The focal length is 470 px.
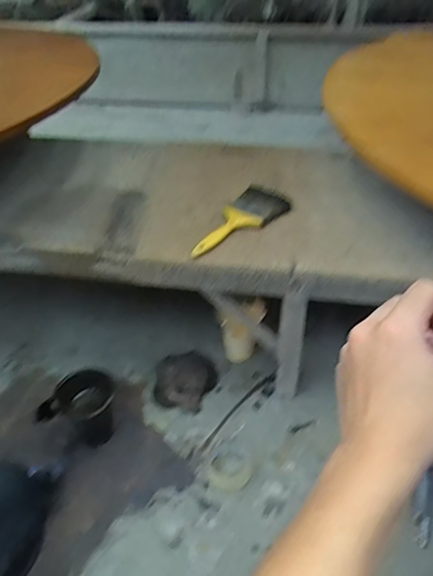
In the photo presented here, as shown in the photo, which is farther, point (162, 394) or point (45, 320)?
point (45, 320)

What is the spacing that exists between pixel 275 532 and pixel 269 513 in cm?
3.2

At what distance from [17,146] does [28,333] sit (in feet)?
1.54

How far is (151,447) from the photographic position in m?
0.95

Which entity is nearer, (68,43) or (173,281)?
(173,281)

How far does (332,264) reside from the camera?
84.4 cm

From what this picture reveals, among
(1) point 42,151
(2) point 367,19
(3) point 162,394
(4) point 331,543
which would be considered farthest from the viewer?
(2) point 367,19

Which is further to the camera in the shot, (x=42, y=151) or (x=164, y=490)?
(x=42, y=151)

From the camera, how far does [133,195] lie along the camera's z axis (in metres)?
1.04

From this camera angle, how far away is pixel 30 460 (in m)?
0.90

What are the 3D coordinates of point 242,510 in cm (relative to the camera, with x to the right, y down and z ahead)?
(4.7, 40.3, 87.0)

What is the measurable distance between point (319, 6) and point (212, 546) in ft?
8.27

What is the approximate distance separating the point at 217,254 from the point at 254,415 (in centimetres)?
37.9

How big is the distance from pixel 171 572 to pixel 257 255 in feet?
1.83

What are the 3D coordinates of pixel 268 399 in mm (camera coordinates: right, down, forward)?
(113, 244, 1046)

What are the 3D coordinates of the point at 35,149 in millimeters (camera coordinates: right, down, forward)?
(-457, -350, 1185)

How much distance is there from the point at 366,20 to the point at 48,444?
244.1 centimetres

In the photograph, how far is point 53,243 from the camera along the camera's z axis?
881 millimetres

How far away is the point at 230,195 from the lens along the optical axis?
104.0cm

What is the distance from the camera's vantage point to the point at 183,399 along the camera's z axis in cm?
102.1

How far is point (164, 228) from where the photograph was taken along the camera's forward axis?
921mm

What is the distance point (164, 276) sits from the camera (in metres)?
0.86

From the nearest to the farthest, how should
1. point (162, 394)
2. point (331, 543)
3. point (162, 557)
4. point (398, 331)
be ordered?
point (331, 543) < point (398, 331) < point (162, 557) < point (162, 394)
